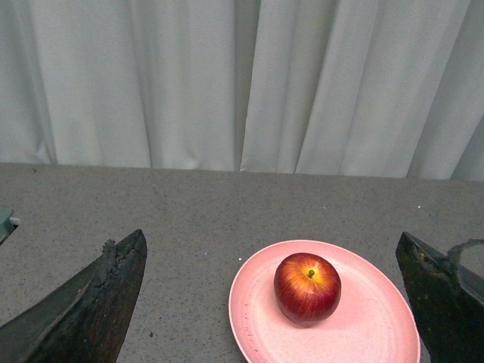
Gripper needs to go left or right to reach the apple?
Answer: right
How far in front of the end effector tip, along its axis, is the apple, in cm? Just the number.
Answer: 16.6
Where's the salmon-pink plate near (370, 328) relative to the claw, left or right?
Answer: right
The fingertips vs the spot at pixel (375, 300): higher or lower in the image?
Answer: higher
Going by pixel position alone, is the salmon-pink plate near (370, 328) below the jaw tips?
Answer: yes
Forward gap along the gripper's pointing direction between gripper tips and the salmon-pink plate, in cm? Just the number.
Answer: 15.3
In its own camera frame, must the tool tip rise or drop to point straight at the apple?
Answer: down
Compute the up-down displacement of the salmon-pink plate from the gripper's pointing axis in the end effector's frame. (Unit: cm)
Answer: 27.1 down
